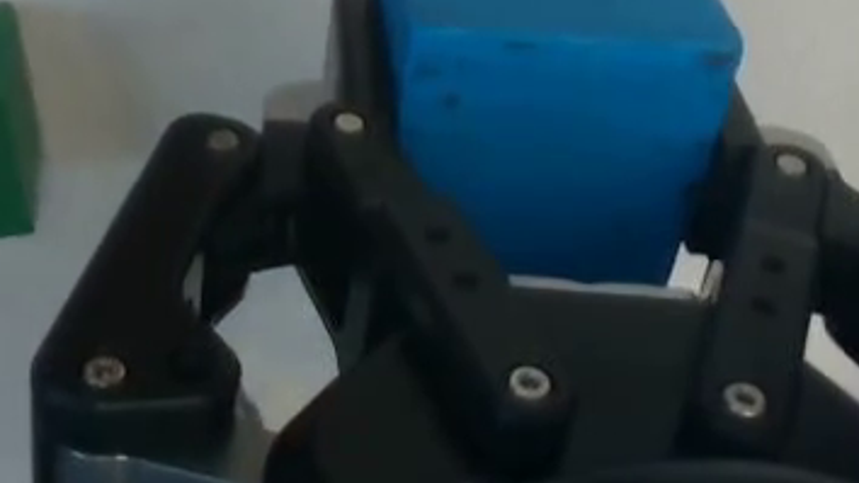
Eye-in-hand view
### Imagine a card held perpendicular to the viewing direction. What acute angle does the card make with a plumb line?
About 49°.

